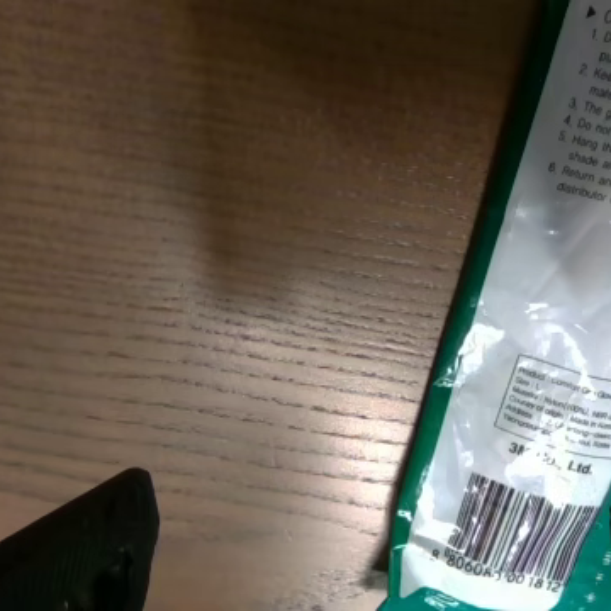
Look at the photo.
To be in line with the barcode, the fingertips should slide 4 cm to the right.
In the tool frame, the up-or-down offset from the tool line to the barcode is 6 cm down.
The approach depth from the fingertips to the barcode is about 4 cm.
